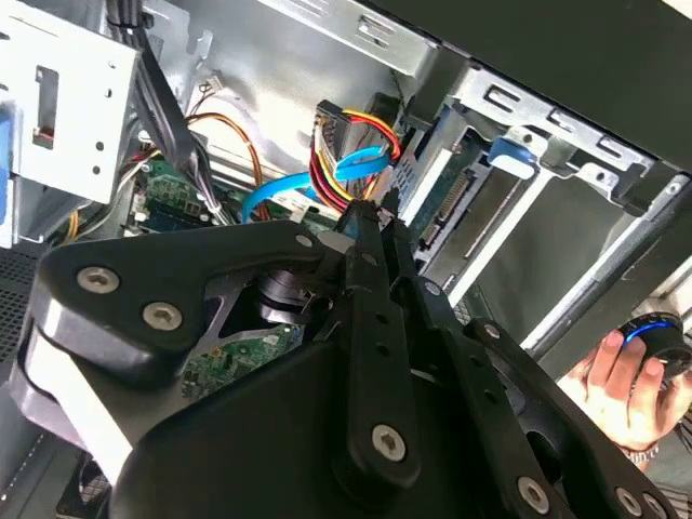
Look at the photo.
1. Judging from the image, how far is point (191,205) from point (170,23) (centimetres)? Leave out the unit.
13.2
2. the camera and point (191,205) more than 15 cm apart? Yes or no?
yes
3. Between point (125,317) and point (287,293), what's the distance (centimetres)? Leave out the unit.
4.6
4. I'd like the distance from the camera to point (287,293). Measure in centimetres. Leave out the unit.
10.9
